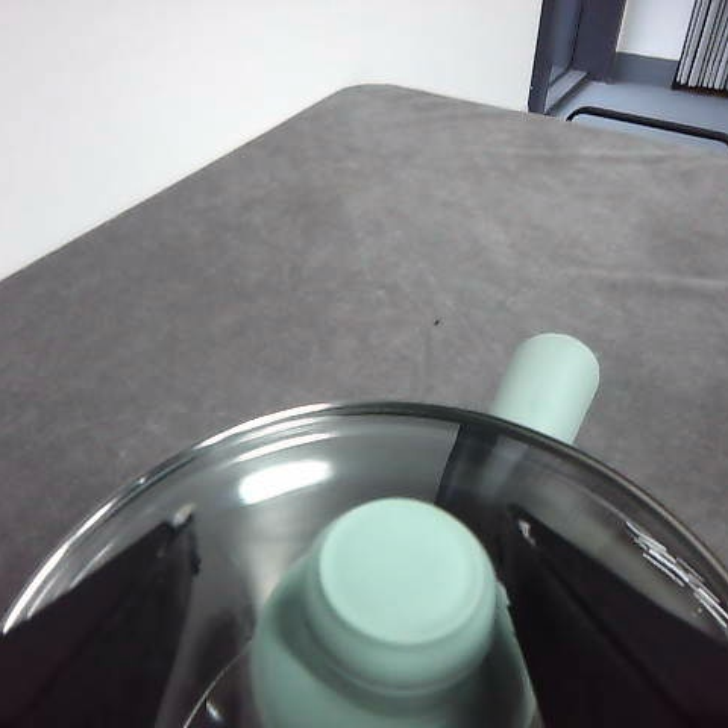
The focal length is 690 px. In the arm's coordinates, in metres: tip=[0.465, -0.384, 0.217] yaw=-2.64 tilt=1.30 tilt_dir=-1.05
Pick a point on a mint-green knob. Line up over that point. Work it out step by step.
Mint-green knob: pixel (401, 583)
Going straight down, the gripper lands at: (353, 530)
Offset right in the image ≈ 0.008 m
Offset up in the image ≈ -0.012 m
Image right, in the arm's axes = (cos(yaw), sin(yaw)) = (cos(-2.64), sin(-2.64)) = (-0.877, -0.481)
Image up, in the arm's axes = (-sin(yaw), cos(yaw)) = (0.481, -0.877)
Move = offset right * image right + offset up * image up = 0.008 * (-0.877, -0.481) + (-0.012) * (0.481, -0.877) = (-0.013, 0.007) m
Goal = tip + move = (0.465, -0.384) + (-0.013, 0.007) = (0.452, -0.377) m
Length of the move = sqrt((-0.013)^2 + 0.007^2) = 0.015 m
Lined up before moving (within 0.02 m)? 0.015 < 0.02, so yes
